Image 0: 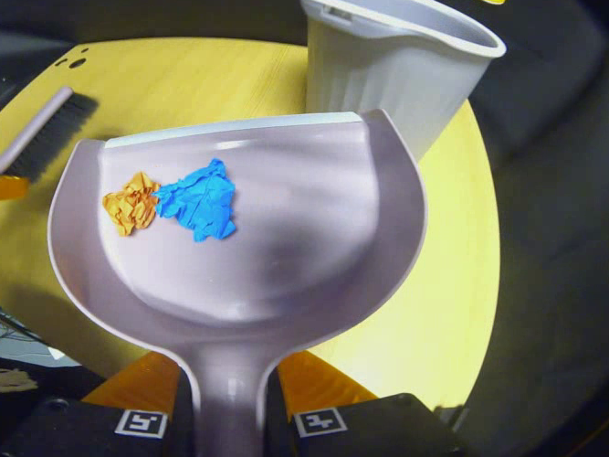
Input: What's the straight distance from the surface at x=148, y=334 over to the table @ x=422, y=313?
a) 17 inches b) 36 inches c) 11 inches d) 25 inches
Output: c
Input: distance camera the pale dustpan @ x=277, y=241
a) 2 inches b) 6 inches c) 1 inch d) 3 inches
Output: b
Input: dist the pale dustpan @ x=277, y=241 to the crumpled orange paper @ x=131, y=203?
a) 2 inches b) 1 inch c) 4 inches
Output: c
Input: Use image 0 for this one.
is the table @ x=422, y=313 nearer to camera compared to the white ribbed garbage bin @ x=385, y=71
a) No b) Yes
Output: a
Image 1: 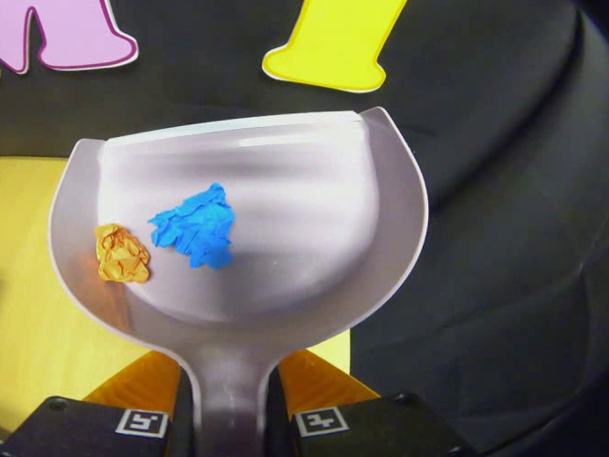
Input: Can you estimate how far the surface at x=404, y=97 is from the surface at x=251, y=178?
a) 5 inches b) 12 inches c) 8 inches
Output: b
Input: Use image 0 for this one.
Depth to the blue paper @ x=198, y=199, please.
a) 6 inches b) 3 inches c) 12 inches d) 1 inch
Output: a
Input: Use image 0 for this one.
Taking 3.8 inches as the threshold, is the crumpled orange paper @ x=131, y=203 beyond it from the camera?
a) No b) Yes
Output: b
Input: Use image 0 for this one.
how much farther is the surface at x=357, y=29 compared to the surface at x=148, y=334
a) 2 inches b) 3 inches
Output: b
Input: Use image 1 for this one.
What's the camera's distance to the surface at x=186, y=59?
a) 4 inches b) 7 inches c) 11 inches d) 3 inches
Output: c
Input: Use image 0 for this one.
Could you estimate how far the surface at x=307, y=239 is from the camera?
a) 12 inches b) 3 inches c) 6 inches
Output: c
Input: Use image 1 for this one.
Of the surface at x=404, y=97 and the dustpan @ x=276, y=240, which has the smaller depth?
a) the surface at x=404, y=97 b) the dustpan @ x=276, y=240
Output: b
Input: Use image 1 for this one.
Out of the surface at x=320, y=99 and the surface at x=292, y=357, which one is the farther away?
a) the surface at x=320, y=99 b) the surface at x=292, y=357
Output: a
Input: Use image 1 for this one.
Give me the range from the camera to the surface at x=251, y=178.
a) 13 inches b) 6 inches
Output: b
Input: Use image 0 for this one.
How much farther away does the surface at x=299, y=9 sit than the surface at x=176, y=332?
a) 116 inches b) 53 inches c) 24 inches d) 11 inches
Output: d
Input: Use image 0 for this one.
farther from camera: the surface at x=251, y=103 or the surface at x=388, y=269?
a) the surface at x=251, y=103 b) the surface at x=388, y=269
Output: a
